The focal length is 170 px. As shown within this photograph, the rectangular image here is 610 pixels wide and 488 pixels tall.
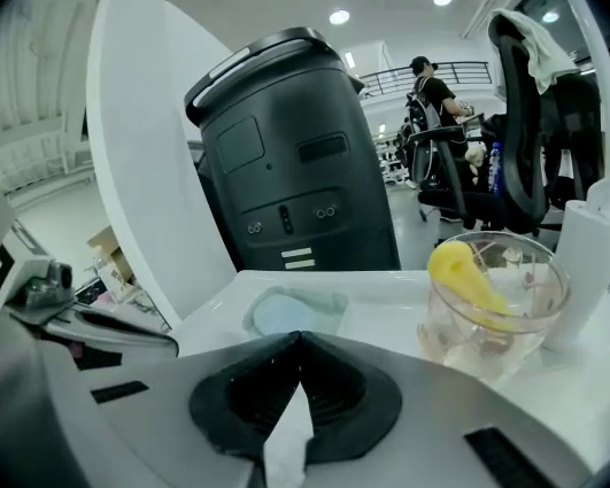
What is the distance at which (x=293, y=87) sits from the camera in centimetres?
35.2

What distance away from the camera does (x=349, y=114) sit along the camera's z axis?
0.372 metres

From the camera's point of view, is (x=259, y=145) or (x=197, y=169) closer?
(x=259, y=145)

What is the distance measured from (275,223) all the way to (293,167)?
0.167 m

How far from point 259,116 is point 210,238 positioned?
372 mm

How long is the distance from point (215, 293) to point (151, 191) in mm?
331

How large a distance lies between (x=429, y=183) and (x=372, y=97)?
210.74 inches

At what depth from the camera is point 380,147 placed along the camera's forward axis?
4719 millimetres

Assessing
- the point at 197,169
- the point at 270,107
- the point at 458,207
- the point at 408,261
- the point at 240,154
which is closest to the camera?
the point at 270,107

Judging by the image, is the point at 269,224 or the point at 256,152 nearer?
the point at 256,152

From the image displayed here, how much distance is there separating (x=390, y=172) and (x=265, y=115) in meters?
5.697

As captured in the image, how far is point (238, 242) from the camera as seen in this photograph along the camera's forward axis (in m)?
0.581

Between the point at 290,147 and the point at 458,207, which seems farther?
the point at 458,207

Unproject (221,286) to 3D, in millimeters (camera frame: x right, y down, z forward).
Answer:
(-259, 131, 495)

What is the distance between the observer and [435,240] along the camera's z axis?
1.150 m

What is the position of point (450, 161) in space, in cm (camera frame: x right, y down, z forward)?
(57.3, -32.8, 52.9)

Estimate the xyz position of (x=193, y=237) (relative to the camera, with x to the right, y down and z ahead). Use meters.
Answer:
(-0.310, -0.020, 0.435)

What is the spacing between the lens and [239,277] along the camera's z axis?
1.011ft

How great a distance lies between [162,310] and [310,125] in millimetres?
658

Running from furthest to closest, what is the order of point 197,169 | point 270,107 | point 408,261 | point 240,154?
point 408,261 → point 197,169 → point 240,154 → point 270,107

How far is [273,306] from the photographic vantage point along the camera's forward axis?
212 mm

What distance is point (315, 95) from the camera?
35.4 cm

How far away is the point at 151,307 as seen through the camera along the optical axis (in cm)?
44.8
